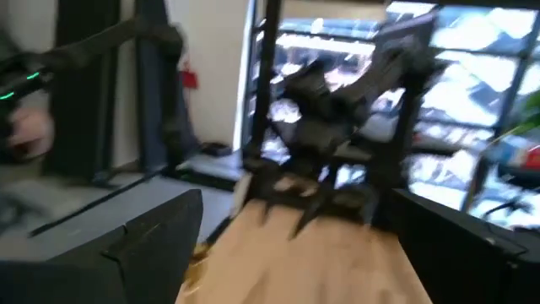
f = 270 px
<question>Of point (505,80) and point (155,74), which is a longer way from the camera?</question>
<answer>Point (505,80)</answer>
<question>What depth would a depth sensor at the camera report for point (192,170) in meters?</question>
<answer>About 0.85 m</answer>
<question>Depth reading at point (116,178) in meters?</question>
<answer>About 2.58 m</answer>
